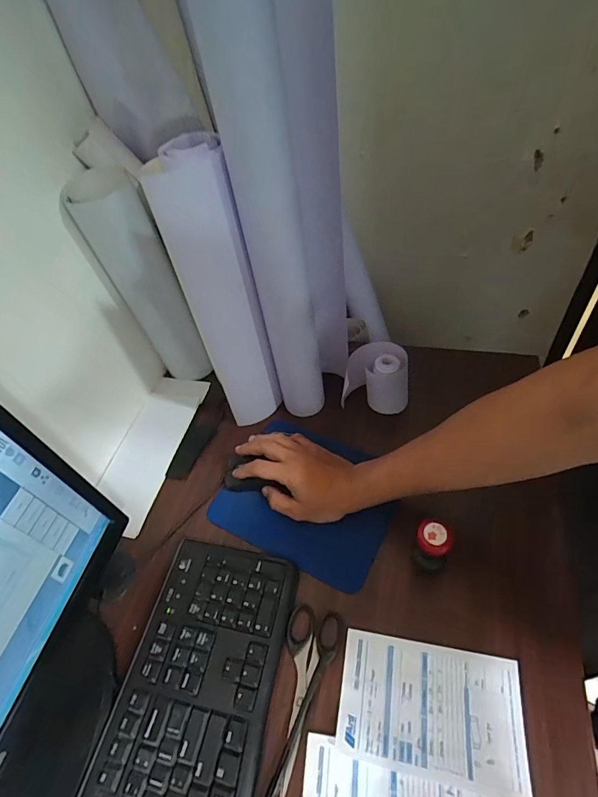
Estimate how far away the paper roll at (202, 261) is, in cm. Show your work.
Edge pixels: (174, 137), (243, 425)
Real size ≈ 36.5 cm
Size in the image = √((243 - 174)² + (425 - 137)²) = 296 px
Focal length ≈ 420 px
Distance = focal length · real size / size in the image = 420 · 36.5 / 296 = 51.8 cm
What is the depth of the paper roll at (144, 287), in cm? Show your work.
Edge pixels: (89, 168), (177, 379)
Real size ≈ 33.7 cm
Size in the image = √((177 - 89)² + (379 - 168)²) = 229 px
Distance = focal length · real size / size in the image = 420 · 33.7 / 229 = 61.8 cm
